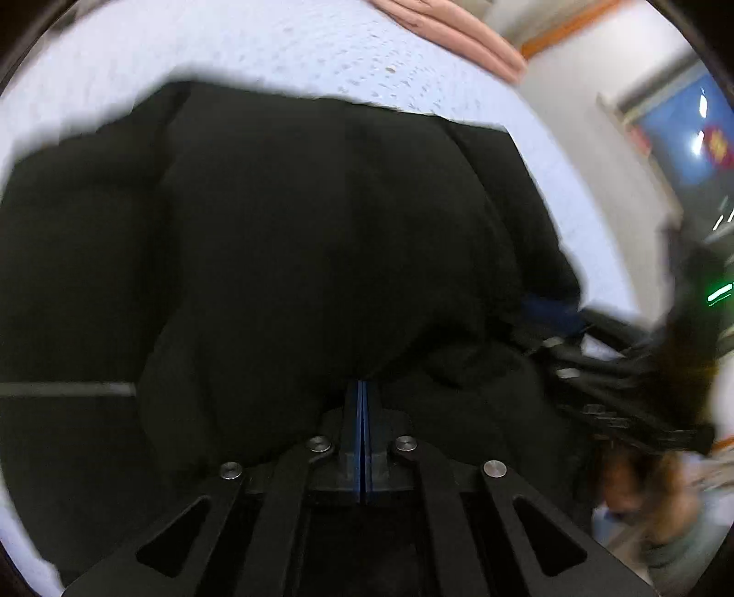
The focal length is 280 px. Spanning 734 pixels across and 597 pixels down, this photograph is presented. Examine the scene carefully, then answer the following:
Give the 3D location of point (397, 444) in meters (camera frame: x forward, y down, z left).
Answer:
(0.075, 0.037, -0.009)

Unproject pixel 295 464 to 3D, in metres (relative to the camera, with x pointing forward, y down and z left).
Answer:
(0.066, 0.040, 0.018)

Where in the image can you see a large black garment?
[298, 239]

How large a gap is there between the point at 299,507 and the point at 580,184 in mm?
1118

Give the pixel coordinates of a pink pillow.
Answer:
(453, 32)

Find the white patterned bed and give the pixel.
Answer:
(298, 41)

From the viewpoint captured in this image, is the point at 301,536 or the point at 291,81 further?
the point at 291,81

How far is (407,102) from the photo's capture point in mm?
307

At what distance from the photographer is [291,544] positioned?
0.040 m

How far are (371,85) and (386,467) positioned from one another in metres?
0.409

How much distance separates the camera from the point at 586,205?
62.2cm

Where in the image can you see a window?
(688, 128)

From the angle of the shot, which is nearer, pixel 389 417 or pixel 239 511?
pixel 239 511

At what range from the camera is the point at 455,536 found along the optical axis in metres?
0.041

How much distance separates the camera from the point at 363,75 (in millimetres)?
288

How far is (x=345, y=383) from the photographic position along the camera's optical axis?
0.351 ft

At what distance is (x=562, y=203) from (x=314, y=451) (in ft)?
2.156

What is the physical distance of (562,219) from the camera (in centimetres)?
42.8

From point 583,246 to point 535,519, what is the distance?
2.012 ft

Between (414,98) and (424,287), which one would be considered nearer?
(424,287)

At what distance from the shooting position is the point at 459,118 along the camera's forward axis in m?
0.364
